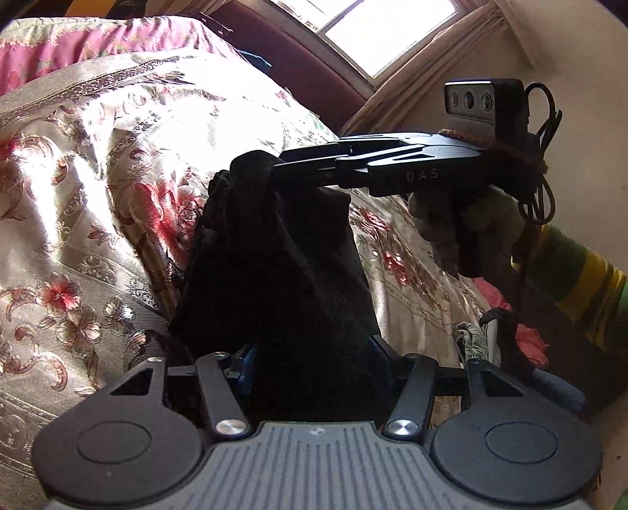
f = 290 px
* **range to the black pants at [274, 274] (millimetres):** 162
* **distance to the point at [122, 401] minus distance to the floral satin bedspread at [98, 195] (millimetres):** -111
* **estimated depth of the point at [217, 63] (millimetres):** 632
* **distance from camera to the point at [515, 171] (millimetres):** 155
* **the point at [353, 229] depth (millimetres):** 542
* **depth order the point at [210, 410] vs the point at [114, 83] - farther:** point at [114, 83]
